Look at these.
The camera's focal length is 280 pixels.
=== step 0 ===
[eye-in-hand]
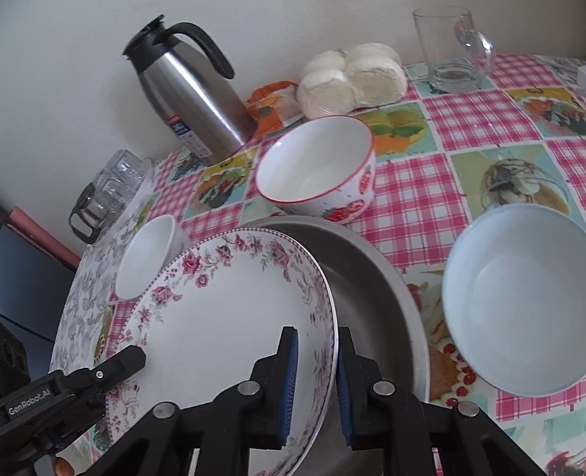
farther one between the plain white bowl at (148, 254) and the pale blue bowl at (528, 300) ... The plain white bowl.
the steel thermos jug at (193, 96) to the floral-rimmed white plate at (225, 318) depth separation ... 7.6 inches.
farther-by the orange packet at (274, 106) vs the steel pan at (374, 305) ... 9.5 inches.
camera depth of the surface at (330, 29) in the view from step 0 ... 15.2 inches.
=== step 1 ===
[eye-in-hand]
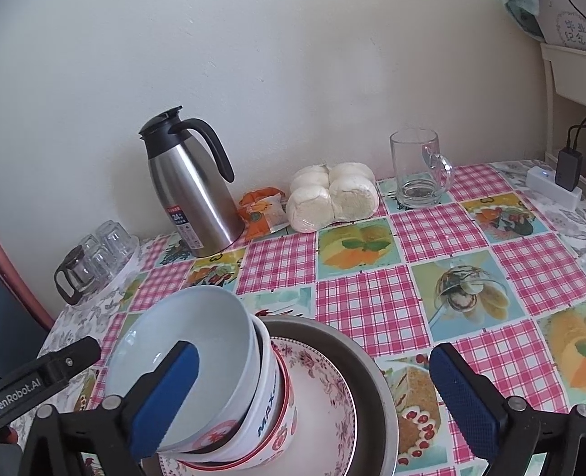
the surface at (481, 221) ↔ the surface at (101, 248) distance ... 30.4 inches.
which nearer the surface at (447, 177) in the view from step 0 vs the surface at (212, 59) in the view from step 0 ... The surface at (447, 177) in the view from step 0.
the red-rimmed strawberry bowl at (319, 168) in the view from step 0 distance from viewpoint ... 11.7 inches.
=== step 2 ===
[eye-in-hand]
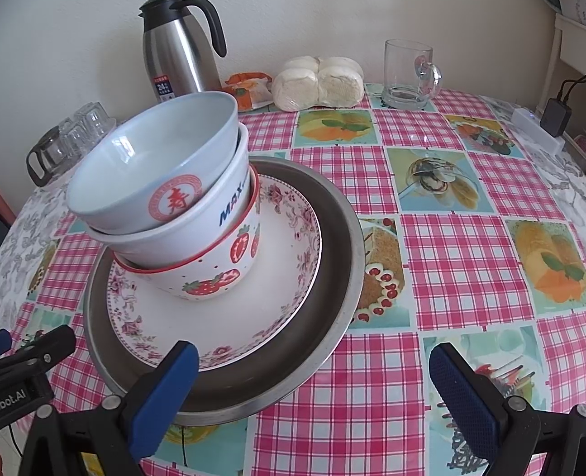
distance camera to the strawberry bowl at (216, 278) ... 6.6 inches.
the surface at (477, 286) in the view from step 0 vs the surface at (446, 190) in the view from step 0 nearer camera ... The surface at (477, 286) in the view from step 0.
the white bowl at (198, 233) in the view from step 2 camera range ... 5.2 inches.
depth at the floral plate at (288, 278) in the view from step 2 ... 7.8 inches.
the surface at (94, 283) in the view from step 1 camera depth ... 22.6 inches.
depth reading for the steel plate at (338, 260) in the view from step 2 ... 7.0 inches.
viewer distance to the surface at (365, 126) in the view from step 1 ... 20.3 inches.
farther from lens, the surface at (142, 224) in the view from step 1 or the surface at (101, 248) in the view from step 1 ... The surface at (142, 224) in the view from step 1.
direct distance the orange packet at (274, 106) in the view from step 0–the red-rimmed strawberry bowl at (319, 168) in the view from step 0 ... 6.5 inches.
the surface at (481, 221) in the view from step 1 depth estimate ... 13.7 inches.
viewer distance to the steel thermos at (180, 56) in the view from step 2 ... 14.8 inches.
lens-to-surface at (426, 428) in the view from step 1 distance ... 6.9 inches.
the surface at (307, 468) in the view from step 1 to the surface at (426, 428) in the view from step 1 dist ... 4.2 inches.
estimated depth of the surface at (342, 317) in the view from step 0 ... 6.6 inches.
